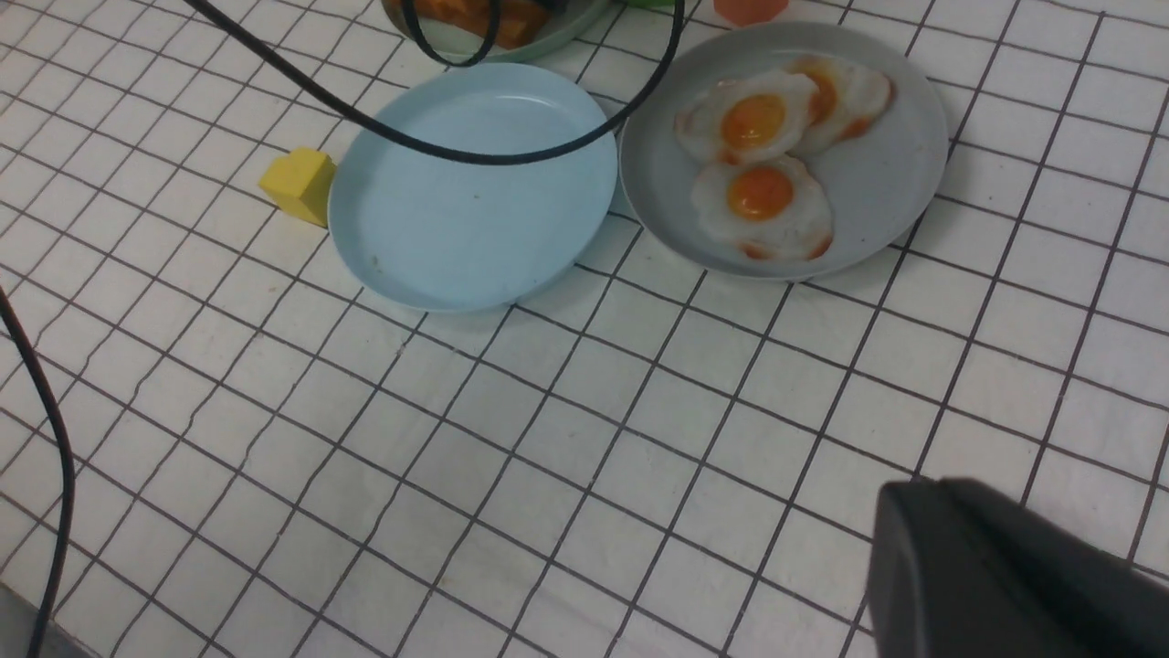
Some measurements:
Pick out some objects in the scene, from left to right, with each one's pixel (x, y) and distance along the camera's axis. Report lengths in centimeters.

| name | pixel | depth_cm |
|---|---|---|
| yellow cube | [298, 182] | 52.7 |
| light blue plate | [420, 231] | 53.2 |
| fried egg | [761, 117] | 49.2 |
| orange food piece | [761, 193] | 48.3 |
| fried egg | [773, 208] | 48.0 |
| fried egg | [849, 97] | 50.0 |
| gray plate | [877, 185] | 47.9 |

